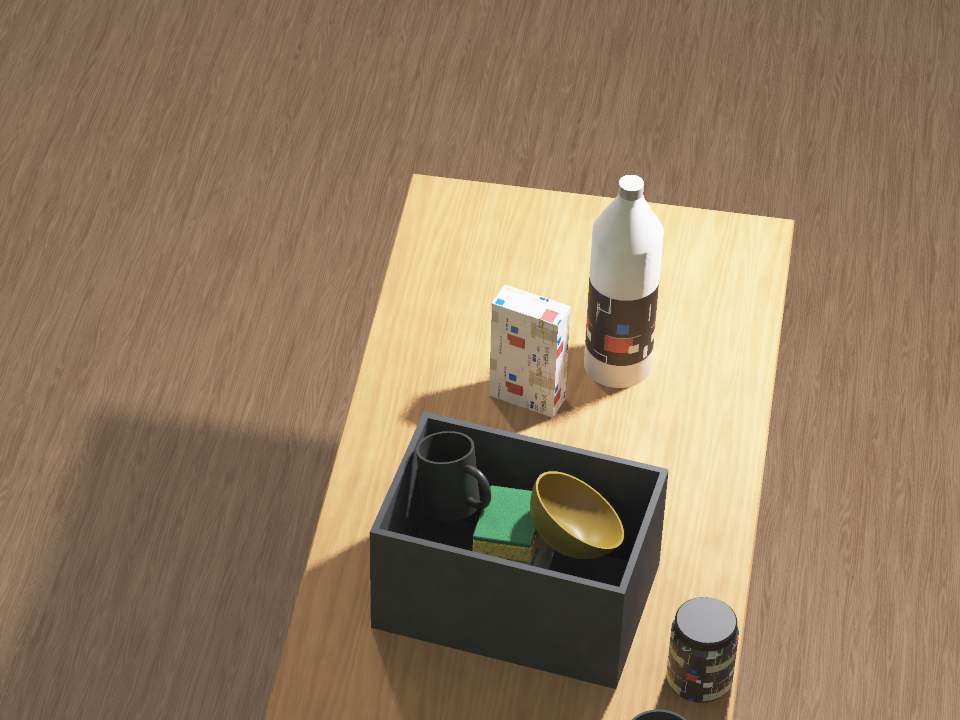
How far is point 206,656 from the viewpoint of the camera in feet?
14.013

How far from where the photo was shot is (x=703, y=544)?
342.9 centimetres

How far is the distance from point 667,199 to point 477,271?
51.92 inches

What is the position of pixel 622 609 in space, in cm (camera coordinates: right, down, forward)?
(16.0, 28.0, 316.8)

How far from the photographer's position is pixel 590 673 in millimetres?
3263

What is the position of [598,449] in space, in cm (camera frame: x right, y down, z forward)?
(14.9, 11.2, 353.8)

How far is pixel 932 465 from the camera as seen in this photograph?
458.1cm

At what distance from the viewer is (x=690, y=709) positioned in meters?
3.250

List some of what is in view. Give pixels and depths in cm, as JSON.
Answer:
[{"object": "box", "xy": [529, 350], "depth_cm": 351.1}, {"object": "bowl", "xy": [574, 517], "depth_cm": 329.6}]

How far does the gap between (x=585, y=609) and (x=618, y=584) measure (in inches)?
7.75

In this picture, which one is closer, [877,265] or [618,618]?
[618,618]

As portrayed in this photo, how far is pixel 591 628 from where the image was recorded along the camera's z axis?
10.520 feet

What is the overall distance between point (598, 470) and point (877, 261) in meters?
1.733

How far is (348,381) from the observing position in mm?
4691

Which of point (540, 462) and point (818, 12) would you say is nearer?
point (540, 462)

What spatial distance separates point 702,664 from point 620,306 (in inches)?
20.60

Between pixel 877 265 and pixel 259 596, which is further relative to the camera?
pixel 877 265

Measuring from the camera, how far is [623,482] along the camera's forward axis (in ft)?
10.863
